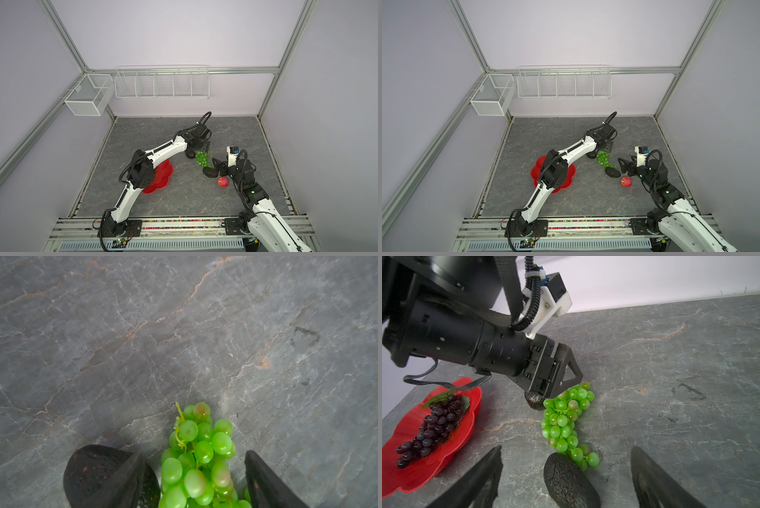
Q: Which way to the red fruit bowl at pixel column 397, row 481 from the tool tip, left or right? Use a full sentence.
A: Measured against the claw, the red fruit bowl at pixel column 397, row 481 lies left.
